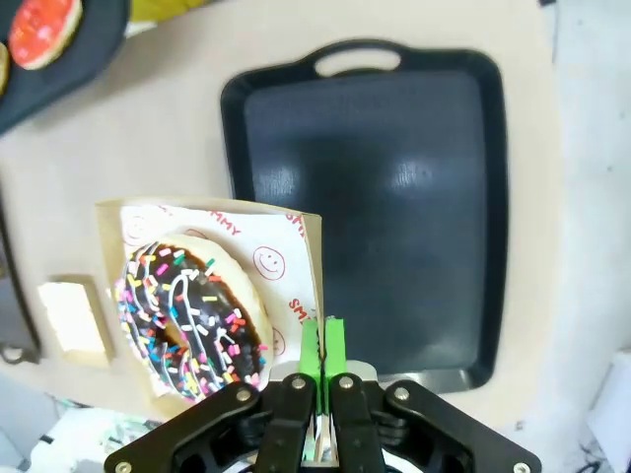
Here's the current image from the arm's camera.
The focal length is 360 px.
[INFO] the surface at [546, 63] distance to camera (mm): 301
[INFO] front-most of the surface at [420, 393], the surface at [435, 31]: surface at [420, 393]
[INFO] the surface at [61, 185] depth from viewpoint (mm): 428
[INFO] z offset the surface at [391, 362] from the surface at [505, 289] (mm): 71
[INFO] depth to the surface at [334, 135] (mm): 357
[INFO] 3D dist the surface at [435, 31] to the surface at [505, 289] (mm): 287
